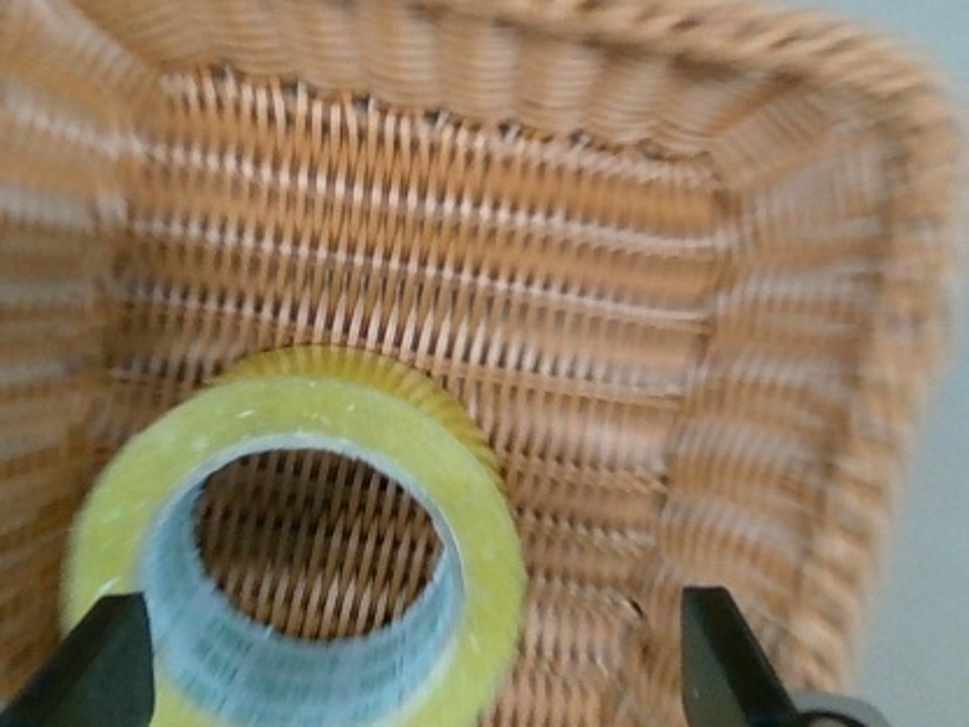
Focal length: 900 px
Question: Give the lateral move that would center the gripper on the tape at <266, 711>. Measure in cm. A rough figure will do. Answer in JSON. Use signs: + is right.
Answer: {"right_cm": -4}

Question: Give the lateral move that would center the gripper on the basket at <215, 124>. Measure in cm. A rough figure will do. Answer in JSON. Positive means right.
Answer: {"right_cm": -6}

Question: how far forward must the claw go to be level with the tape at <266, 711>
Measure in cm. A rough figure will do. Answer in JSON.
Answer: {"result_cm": 6}

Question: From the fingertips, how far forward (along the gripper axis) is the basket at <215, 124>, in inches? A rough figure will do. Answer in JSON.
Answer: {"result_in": 4}

